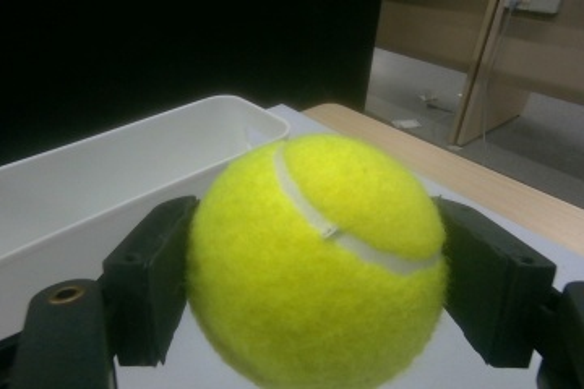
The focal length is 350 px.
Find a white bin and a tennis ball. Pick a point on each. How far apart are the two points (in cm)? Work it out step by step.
White bin: at (34, 218), depth ≈ 25.0 cm
Tennis ball: at (318, 268), depth ≈ 6.9 cm
Difference in the image plane ≈ 18.2 cm
Depth difference = 25.0 - 6.9 = 18.1 cm
Distance = √(difference in the image plane² + depth difference²) = √(18.2² + 18.1²) = 25.7 cm
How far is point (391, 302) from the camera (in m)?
0.07
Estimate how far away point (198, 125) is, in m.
0.31
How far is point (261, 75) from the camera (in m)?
1.34
